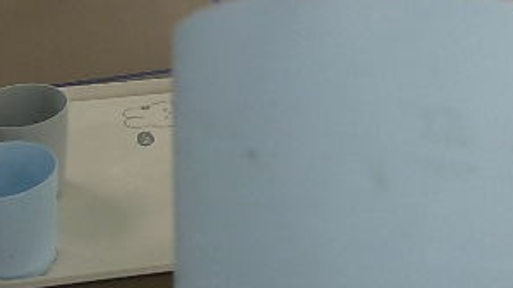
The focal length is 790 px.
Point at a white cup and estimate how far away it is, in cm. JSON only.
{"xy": [2, 184], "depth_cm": 59.7}
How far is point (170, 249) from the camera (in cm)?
61.4
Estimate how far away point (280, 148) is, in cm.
13.8
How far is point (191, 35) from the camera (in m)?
0.154
